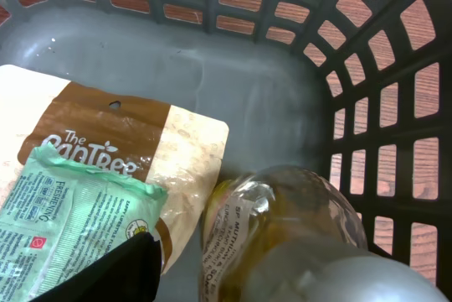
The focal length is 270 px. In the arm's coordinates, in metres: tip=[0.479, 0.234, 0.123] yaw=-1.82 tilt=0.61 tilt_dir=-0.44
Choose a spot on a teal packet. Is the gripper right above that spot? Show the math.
Teal packet: pixel (78, 208)
Where the gripper would land: (223, 219)
Error right in the picture ≈ -0.079 m
Error up in the picture ≈ 0.010 m
Picture right, in the arm's axes = (cos(yaw), sin(yaw)) = (cos(-1.82), sin(-1.82)) = (-0.247, -0.969)
Picture up, in the arm's axes = (-sin(yaw), cos(yaw)) = (0.969, -0.247)
Move = error right × picture right + error up × picture up = -0.079 × (-0.247, -0.969) + 0.010 × (0.969, -0.247) = (0.029, 0.074) m
New position = tip + move = (0.479, 0.234) + (0.029, 0.074) = (0.508, 0.308) m
Length of the move = √(0.029² + 0.074²) = 0.079 m
Lined up (within 0.02 m)? 0.079 ≥ 0.02, so no
